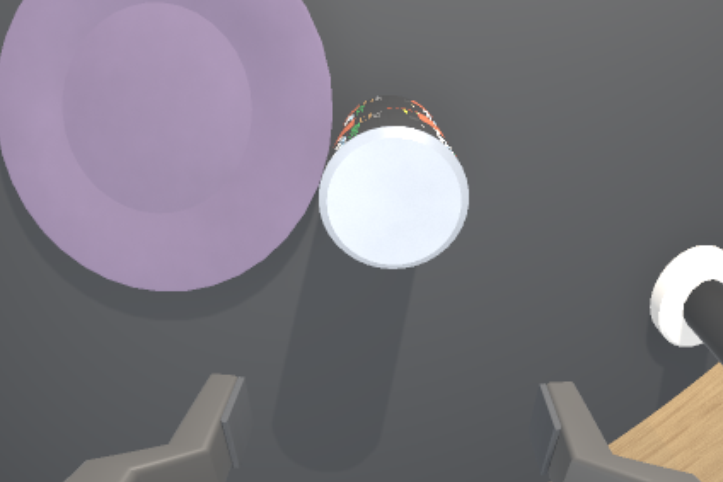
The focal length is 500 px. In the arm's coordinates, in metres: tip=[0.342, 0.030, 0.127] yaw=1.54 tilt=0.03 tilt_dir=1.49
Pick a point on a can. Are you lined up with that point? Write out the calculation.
Can: pixel (393, 186)
Spot straight below the gripper: (386, 218)
Offset right in the picture: about 0.003 m
Offset up in the picture: about 0.014 m
Picture right, in the arm's axes = (cos(yaw), sin(yaw)) = (cos(1.54), sin(1.54)) = (0.031, 1.000)
Picture up, in the arm's axes = (-sin(yaw), cos(yaw)) = (-1.000, 0.031)
Move = offset right * picture right + offset up * picture up = 0.003 * (0.031, 1.000) + 0.014 * (-1.000, 0.031) = (-0.014, 0.003) m
Target = tip + move = (0.342, 0.030) + (-0.014, 0.003) = (0.328, 0.033) m
Distance to move = sqrt((-0.014)^2 + 0.003^2) = 0.014 m
Lined up (within 0.02 m)? 0.014 < 0.02, so yes
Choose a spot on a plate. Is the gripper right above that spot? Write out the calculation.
Plate: pixel (164, 104)
Spot straight below the gripper: (386, 218)
Offset right in the picture: about -0.149 m
Offset up in the picture: about 0.037 m
Picture right, in the arm's axes = (cos(yaw), sin(yaw)) = (cos(1.54), sin(1.54)) = (0.031, 1.000)
Picture up, in the arm's axes = (-sin(yaw), cos(yaw)) = (-1.000, 0.031)
Move = offset right * picture right + offset up * picture up = -0.149 * (0.031, 1.000) + 0.037 * (-1.000, 0.031) = (-0.042, -0.148) m
Target = tip + move = (0.342, 0.030) + (-0.042, -0.148) = (0.300, -0.118) m
Distance to move = sqrt((-0.042)^2 + (-0.148)^2) = 0.154 m
Lined up (within 0.02 m)? 0.154 >= 0.02, so no
